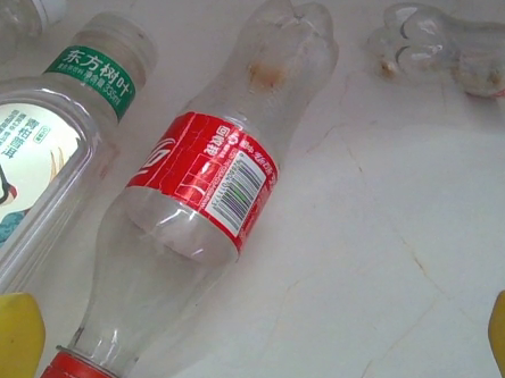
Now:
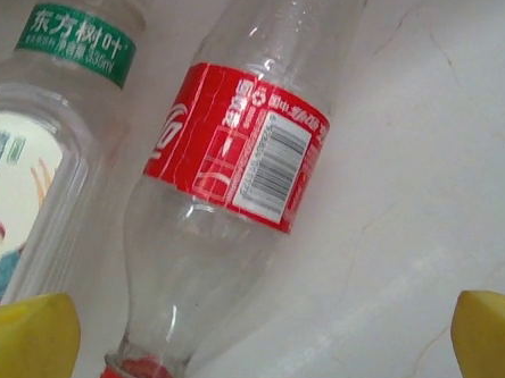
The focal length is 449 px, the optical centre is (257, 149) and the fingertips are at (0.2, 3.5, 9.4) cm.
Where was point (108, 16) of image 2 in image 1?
[124, 66]
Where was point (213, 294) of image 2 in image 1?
[165, 302]
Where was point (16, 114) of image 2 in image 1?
[47, 109]
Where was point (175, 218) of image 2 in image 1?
[156, 216]
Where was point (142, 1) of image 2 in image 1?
[148, 65]
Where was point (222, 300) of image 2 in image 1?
[172, 310]
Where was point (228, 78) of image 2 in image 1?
[211, 123]
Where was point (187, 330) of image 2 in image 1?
[137, 331]
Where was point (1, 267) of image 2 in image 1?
[6, 222]
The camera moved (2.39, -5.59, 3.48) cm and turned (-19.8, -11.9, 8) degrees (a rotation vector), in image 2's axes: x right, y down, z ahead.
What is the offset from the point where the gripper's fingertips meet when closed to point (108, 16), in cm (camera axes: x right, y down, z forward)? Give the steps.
Same point in image 1: (124, 66)
Lens distortion: small
Without the rotation = (124, 66) rotated by (19.8, 11.9, -8) degrees = (189, -89)
Parallax in y = -89 - 16 = -105 px
Pixels from centre = -89 - 149 = -238 px
Depth = (focal length * move down - pixels from centre * move ahead) / parallax = (449 * (-5.59) - (-238) * 3.48) / (-105) = (-2509.91 - (-828.24)) / (-105) = -1681.67 / (-105) = 16.0 cm
Right of the camera = (x - centre x) * depth / focal length = (108 - 257) * 16.0 / 449 = -5.3 cm
Down from the camera = (y - centre y) * depth / focal length = (16 - 149) * 16.0 / 449 = -4.7 cm
From the fingertips = (right, down, depth) - fingertips = (-5.3, -4.7, 16.0) - (0.2, 3.5, 9.4) = (-5.5, -8.2, 6.6) cm
Between the fingers? no
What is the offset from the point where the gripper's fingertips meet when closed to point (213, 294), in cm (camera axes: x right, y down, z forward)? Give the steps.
Same point in image 1: (165, 302)
Lens distortion: small
Without the rotation = (165, 302) rotated by (19.8, 11.9, -8) degrees = (273, 144)
Parallax in y = 144 - 294 = -150 px
Pixels from centre = 144 - 149 = -5 px
Depth = (focal length * move down - pixels from centre * move ahead) / parallax = (449 * (-5.59) - (-5) * 3.48) / (-150) = (-2509.91 - (-17.4)) / (-150) = -2492.51 / (-150) = 16.6 cm
Right of the camera = (x - centre x) * depth / focal length = (213 - 257) * 16.6 / 449 = -1.6 cm
Down from the camera = (y - centre y) * depth / focal length = (294 - 149) * 16.6 / 449 = 5.4 cm
From the fingertips = (right, down, depth) - fingertips = (-1.6, 5.4, 16.6) - (0.2, 3.5, 9.4) = (-1.8, 1.9, 7.2) cm
Between the fingers? no
